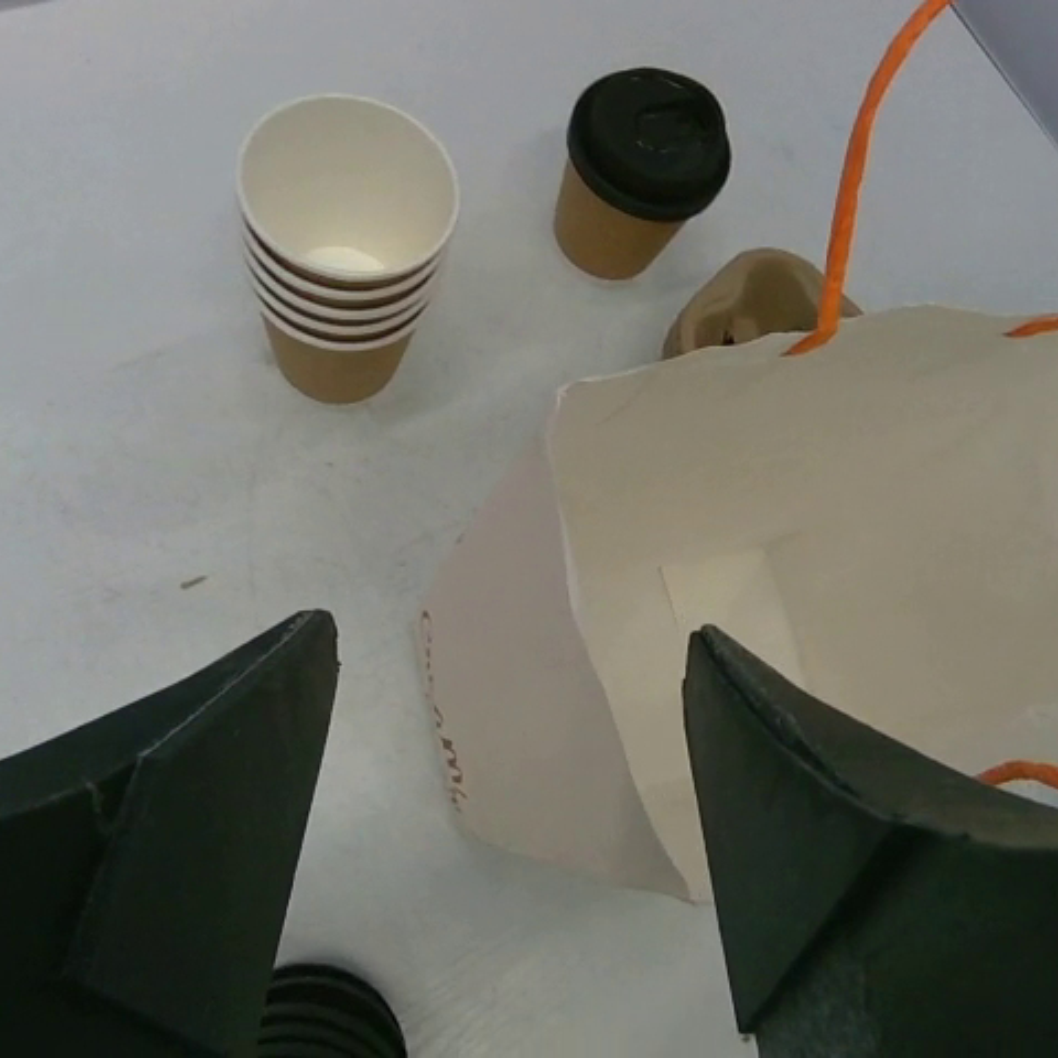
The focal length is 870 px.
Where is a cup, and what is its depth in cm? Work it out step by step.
Pixel: (651, 148)
Endpoints: (629, 275), (661, 71)
Span in pixels = √((661 − 629)² + (275 − 71)²) = 206 px
Actual span ≈ 10.7 cm
Depth = focal length × actual span ÷ span in pixels = 870 × 10.7 ÷ 206 = 45.2 cm
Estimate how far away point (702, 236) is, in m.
0.56
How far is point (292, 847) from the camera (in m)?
0.13
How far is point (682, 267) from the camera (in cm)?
54.6
